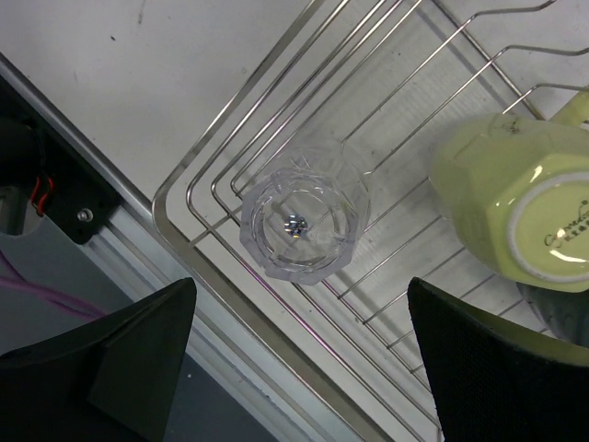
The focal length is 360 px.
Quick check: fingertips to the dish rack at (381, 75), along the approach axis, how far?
17.9 centimetres
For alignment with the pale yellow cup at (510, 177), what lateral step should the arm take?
8.8 centimetres to the right
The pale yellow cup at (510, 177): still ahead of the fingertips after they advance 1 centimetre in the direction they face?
yes
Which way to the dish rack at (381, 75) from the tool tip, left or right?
right
